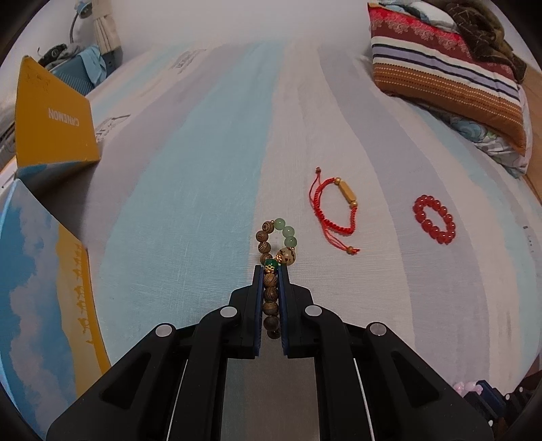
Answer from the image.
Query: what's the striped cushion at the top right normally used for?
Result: It's normally used for resting your head or leaning against.
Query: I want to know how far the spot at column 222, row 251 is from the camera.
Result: 17.0 centimetres.
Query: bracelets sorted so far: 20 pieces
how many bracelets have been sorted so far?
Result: 20 pieces have been sorted so far.
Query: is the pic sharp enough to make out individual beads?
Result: Yes, the image is reasonably sharp and individual beads can be made out.
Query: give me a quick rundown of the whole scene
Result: A black gripper reaches over a bed with a striped sheet, where a few beaded pieces are laid out. A striped pillow sits at the top right, and a blue and yellow box-like object stands on the left.
